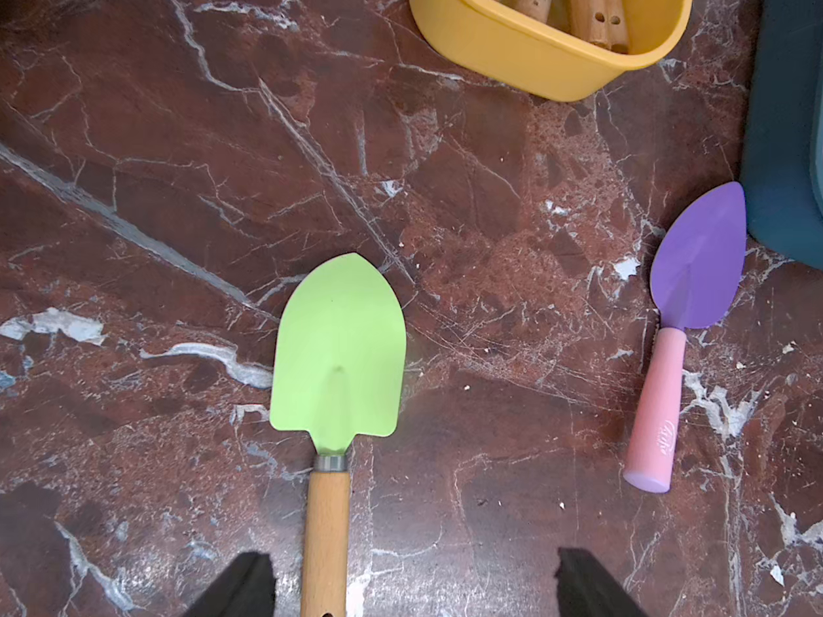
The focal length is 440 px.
Prompt: Toward the yellow box at (478,33), how far does the purple shovel at (696,267) need to go in each camera direction: left/right, up/down, forward/back? (Unit: inches) Use signs: + is right and up and forward.
Response: (-6.6, 4.3, -3.0)

Prompt: The purple shovel at (696,267) is the destination. Which way should the green shovel at (343,328) be pushed: left or right?
Response: right

Prompt: Relative to the photo, should the green shovel at (343,328) be pushed down or up so it arrives at the yellow box at (478,33)?
Response: up

Prompt: Would a 11 inches advance of the gripper push its fingertips past the spot where they're even with the green shovel at (343,328)?
Response: yes

